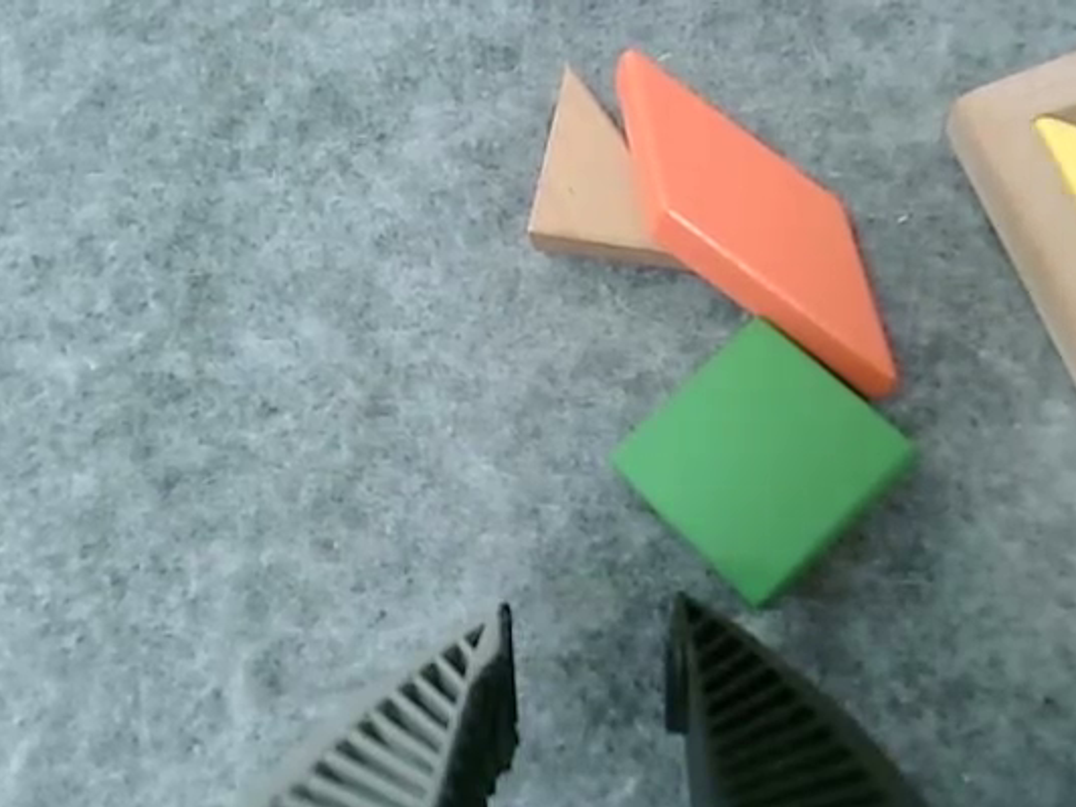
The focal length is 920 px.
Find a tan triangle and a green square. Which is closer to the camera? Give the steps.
Tan triangle: pixel (579, 183), depth ≈ 15.7 cm
Green square: pixel (765, 462), depth ≈ 13.6 cm
Comparison: 13.6 < 15.7
Closer: green square
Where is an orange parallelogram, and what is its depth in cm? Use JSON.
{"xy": [751, 221], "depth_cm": 14.7}
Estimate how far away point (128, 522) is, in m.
0.16
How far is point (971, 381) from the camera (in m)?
0.15
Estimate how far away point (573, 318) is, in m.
0.16
